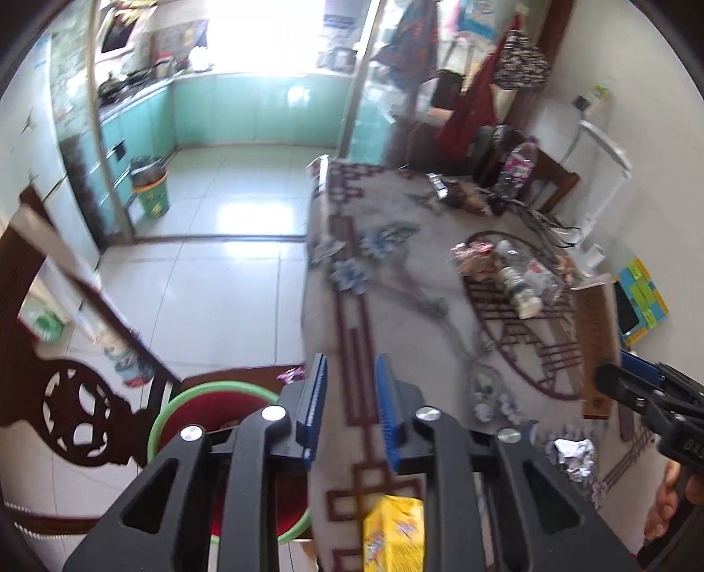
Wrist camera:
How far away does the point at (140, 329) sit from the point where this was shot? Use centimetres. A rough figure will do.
96cm

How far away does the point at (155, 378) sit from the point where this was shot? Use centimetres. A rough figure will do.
46cm

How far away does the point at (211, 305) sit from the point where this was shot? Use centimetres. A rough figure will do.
113cm

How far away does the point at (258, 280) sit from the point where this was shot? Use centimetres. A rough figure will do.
126cm

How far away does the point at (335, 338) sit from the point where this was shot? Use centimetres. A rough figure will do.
33cm

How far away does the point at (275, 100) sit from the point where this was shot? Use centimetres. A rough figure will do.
184cm

